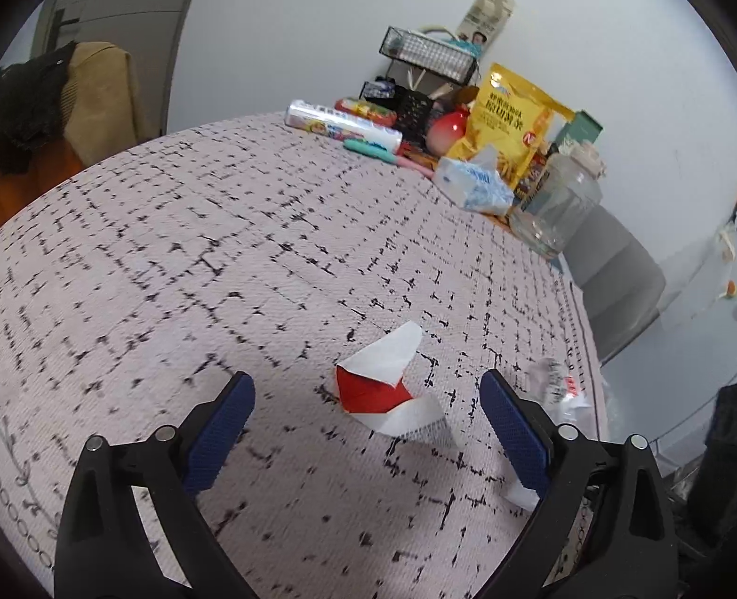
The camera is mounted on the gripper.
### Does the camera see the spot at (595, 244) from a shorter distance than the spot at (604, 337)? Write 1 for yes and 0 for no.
0

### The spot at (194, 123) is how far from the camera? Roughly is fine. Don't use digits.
one hundred nine centimetres

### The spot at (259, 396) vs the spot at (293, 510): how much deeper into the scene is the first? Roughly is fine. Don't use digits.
three centimetres

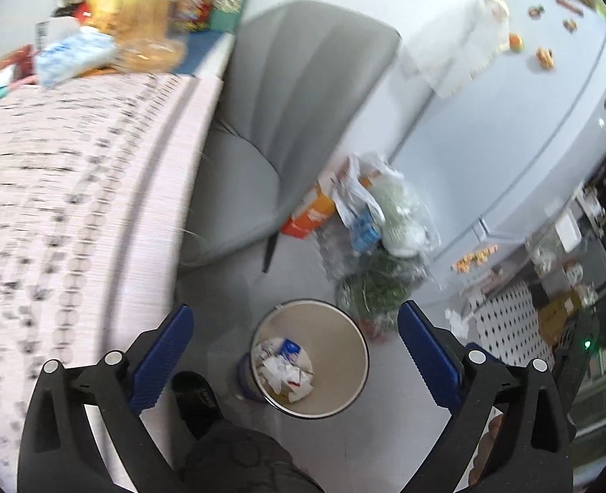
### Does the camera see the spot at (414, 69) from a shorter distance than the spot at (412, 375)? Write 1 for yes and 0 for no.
1

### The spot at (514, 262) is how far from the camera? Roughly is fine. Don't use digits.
one hundred five centimetres

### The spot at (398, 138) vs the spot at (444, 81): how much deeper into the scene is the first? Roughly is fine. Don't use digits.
thirty-three centimetres

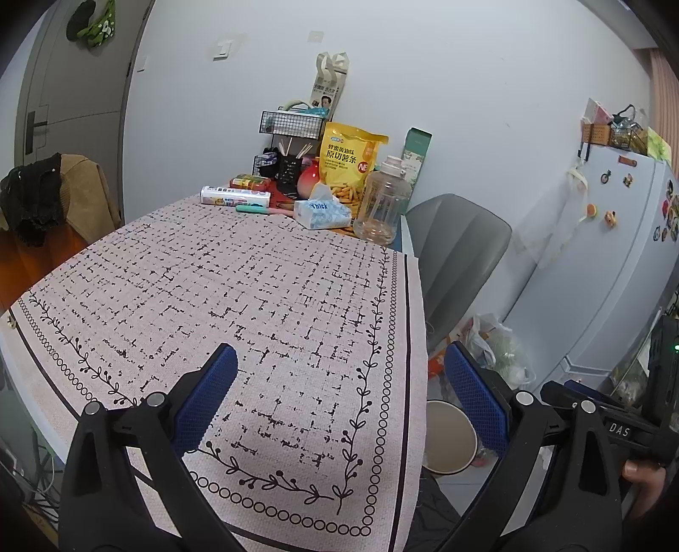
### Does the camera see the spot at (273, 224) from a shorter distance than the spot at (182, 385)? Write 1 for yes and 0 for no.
0

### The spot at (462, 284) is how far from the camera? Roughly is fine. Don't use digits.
seventy-seven centimetres

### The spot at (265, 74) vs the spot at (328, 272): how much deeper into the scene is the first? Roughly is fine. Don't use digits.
forty centimetres

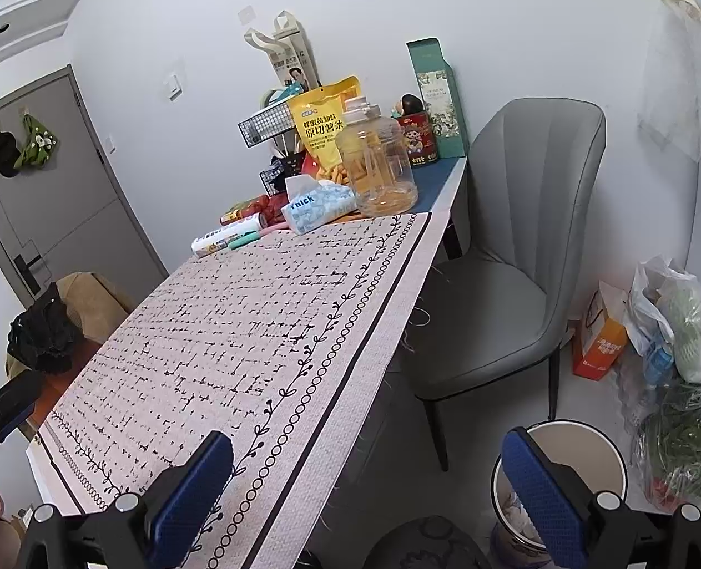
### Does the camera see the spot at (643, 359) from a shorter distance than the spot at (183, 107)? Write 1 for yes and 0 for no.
1

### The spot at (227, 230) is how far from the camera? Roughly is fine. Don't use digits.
seventy-seven centimetres

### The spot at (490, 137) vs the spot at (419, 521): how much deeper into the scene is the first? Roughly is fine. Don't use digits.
forty-five centimetres

